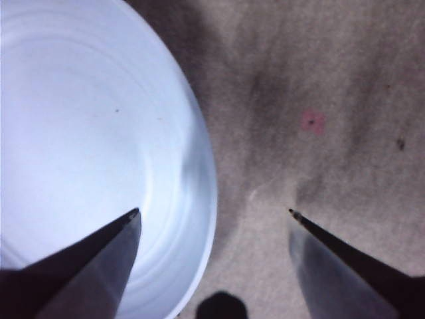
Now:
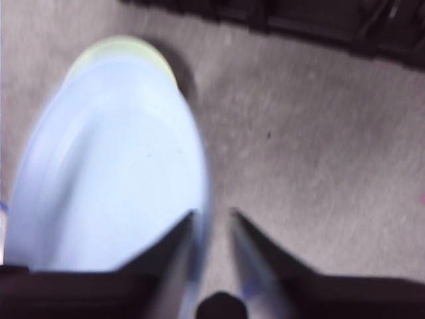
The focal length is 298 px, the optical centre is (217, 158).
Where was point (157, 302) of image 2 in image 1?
on the gripper
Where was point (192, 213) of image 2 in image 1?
on the gripper
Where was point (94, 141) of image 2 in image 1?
out of view
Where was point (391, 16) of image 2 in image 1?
out of view
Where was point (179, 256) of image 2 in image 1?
on the gripper
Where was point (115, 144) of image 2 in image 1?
out of view
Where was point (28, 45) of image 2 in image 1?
out of view
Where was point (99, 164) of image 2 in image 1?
out of view
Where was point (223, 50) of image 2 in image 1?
out of view
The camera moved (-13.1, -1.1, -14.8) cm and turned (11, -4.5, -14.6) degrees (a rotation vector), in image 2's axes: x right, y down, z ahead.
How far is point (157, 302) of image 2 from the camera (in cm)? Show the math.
Match in image 1: it moves with the camera, so can't triangulate
Estimated depth ~ 6.6 cm
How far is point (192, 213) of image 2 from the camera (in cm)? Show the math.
Match in image 1: it moves with the camera, so can't triangulate
Estimated depth ~ 12.2 cm
